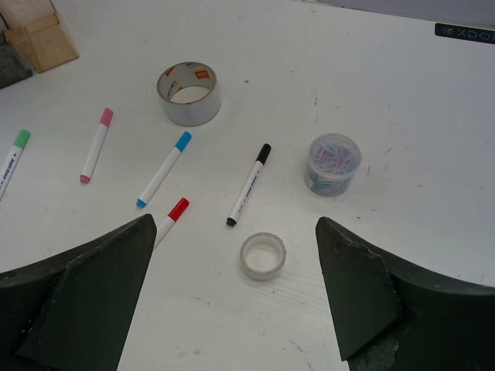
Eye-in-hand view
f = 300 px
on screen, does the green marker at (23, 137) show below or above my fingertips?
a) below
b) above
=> b
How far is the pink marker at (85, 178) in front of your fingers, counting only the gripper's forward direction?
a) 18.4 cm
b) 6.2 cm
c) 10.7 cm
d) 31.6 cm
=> a
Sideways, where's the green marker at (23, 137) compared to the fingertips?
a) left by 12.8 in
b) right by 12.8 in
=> a
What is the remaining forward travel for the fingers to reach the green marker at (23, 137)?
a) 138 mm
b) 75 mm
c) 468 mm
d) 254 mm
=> d
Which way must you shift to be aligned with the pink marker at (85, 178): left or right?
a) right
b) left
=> b
